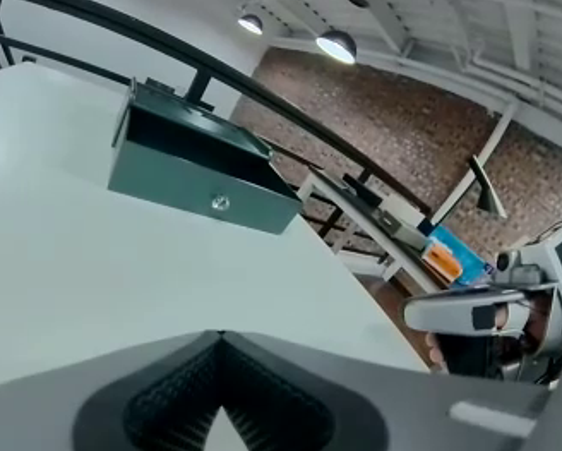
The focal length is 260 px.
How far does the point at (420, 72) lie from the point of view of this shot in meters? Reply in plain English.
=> It's 3.29 m away.
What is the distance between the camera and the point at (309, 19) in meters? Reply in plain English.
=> Somewhere near 3.99 m.
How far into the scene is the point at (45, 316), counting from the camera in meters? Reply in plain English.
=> Around 0.10 m.
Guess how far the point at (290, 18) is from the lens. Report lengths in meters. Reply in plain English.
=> The depth is 4.37 m.
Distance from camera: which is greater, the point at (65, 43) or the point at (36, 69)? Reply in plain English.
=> the point at (65, 43)
